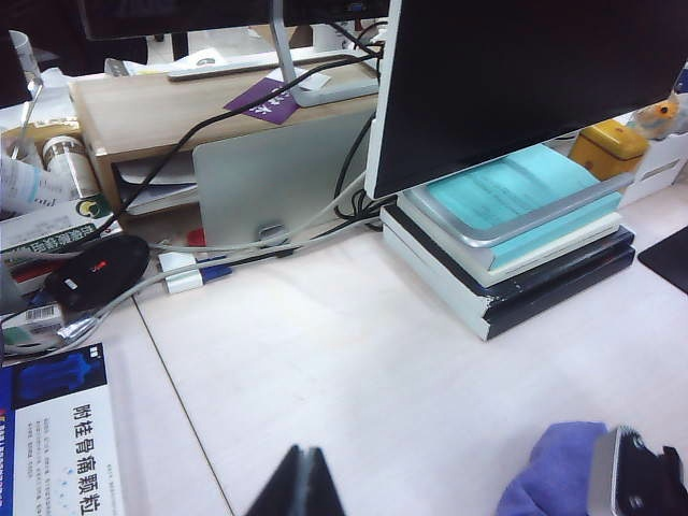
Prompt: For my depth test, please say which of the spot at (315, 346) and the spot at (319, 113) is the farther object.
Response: The spot at (319, 113).

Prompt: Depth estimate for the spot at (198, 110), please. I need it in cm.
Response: 63.6 cm.

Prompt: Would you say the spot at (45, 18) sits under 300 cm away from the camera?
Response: Yes.

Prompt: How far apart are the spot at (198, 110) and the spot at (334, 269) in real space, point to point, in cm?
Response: 27.2 cm.

